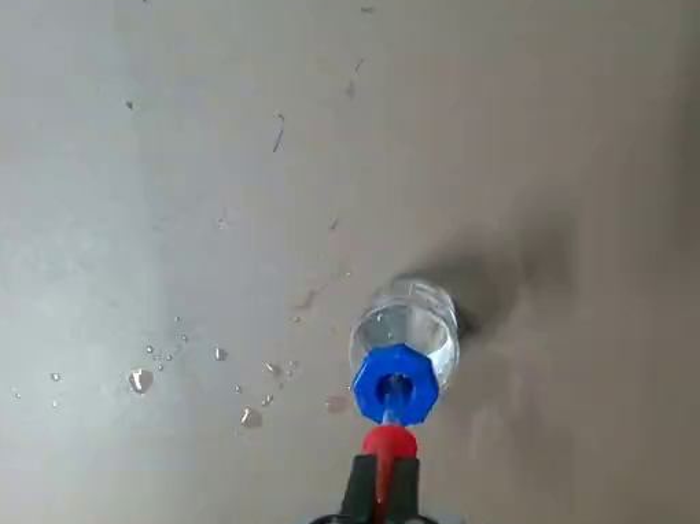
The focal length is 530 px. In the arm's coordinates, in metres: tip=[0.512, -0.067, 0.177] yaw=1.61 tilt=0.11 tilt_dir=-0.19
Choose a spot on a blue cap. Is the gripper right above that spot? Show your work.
Blue cap: at (391, 384)
Where the gripper would land: (402, 387)
Gap right in the picture ≈ -0.005 m
Gap up in the picture ≈ 0.001 m
Picture right, in the arm's axes = (cos(yaw), sin(yaw)) = (cos(1.61), sin(1.61)) = (-0.039, 0.999)
Picture up, in the arm's axes = (-sin(yaw), cos(yaw)) = (-0.999, -0.039)
Move = gap right × picture right + gap up × picture up = -0.005 × (-0.039, 0.999) + 0.001 × (-0.999, -0.039) = (-0.001, -0.005) m
Goal = tip + move = (0.512, -0.067) + (-0.001, -0.005) = (0.511, -0.072) m
Length of the move = √((-0.001)² + (-0.005)²) = 0.005 m
Lined up (within 0.02 m)? 0.005 < 0.02, so yes
